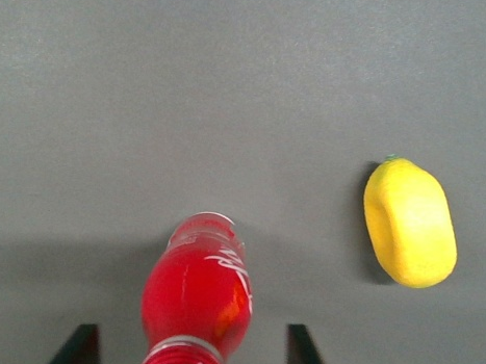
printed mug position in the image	not in the image
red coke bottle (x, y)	<194, 315>
